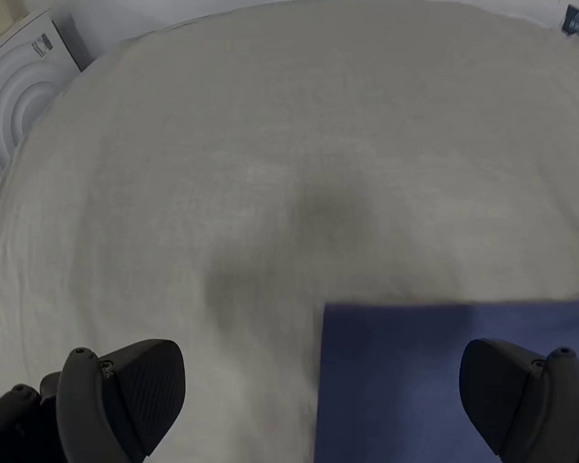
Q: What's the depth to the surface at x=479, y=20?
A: 21.8 cm
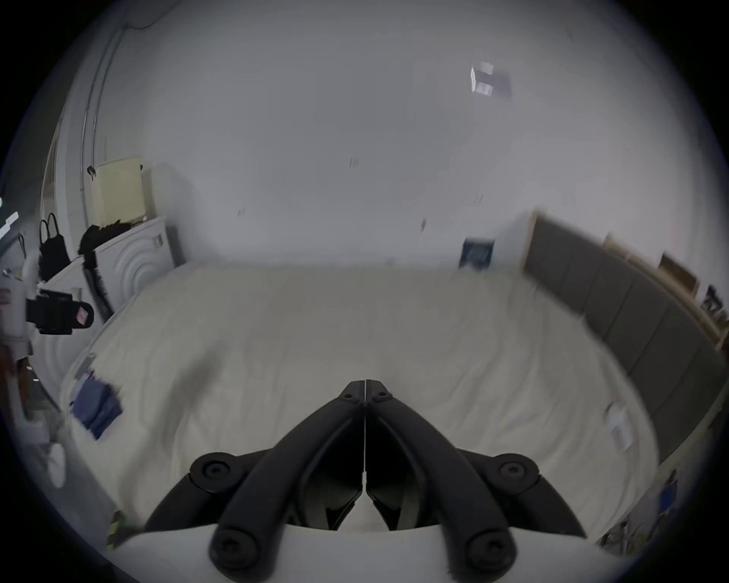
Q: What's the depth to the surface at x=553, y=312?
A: 64.8 cm
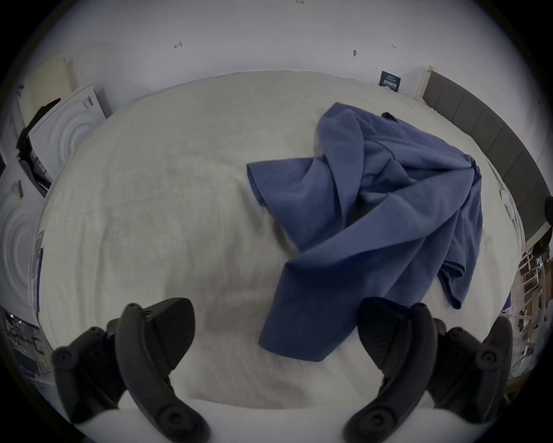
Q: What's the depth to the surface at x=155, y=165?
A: 16.8 cm
